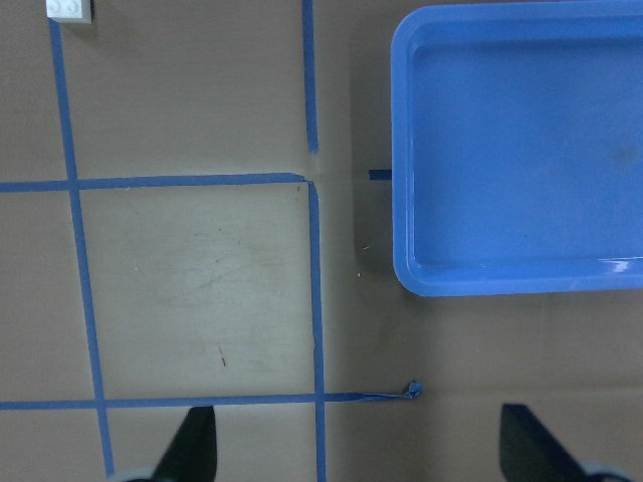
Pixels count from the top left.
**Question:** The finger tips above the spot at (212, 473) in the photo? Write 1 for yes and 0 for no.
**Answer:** 1.

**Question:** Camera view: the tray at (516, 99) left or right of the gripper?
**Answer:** That's right.

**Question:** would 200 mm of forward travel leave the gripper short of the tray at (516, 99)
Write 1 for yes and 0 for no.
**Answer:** 1

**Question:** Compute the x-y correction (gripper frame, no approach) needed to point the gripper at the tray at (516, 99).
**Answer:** It's 171 mm to the right and 162 mm up.

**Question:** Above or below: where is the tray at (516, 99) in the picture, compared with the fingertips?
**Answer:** In the picture, the tray at (516, 99) is above the fingertips.

